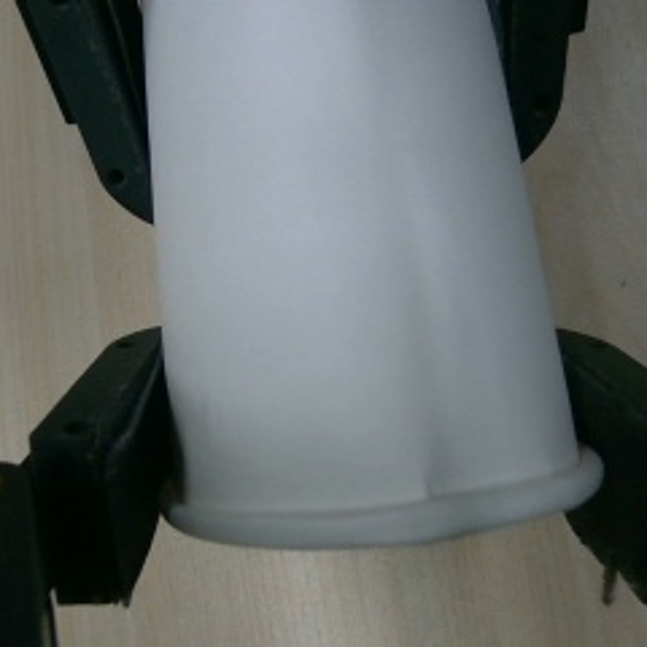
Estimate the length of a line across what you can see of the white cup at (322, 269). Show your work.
Actual size ≈ 4.7 cm
Opposite edges: (159, 277), (536, 259)
Size in the image = √((536 - 159)² + (277 - 259)²) = 377 px
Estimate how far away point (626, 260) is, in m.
0.14
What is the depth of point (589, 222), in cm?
13.8
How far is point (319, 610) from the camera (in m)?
0.14
